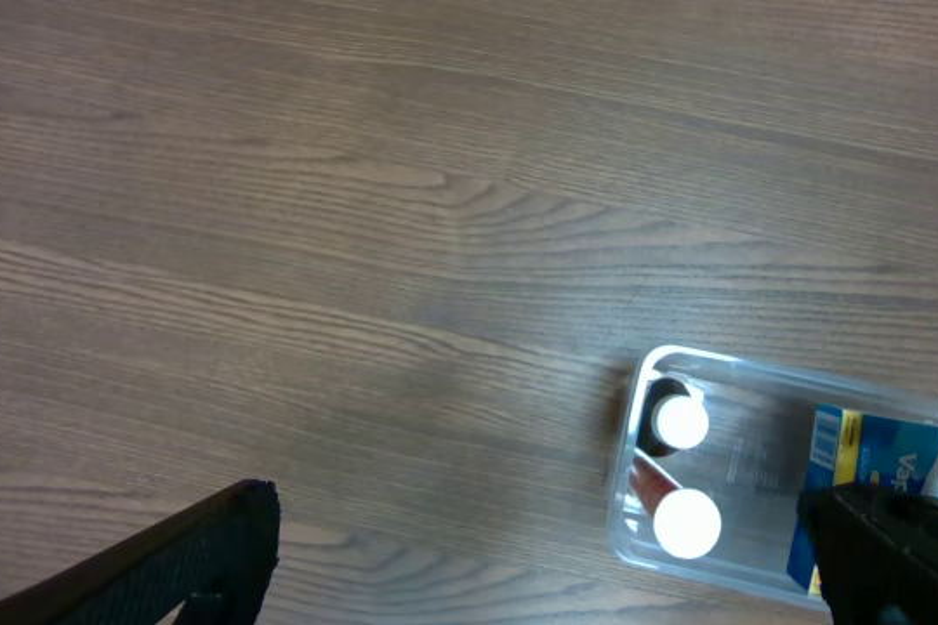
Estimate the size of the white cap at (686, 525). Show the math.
True span ≈ 3.5 cm
Edges: (686, 488), (686, 558)
Span in pixels = 558 − 488 = 70 px
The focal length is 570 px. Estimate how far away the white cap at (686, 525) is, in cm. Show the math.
Depth = focal length × true span ÷ span in pixels = 570 × 3.5 ÷ 70 = 28.5 cm
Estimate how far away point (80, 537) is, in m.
0.405
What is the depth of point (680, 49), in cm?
46.8
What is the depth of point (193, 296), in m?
0.429
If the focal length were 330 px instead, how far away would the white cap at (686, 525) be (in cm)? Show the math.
Depth = focal length × true span ÷ span in pixels = 330 × 3.5 ÷ 70 = 16.5 cm
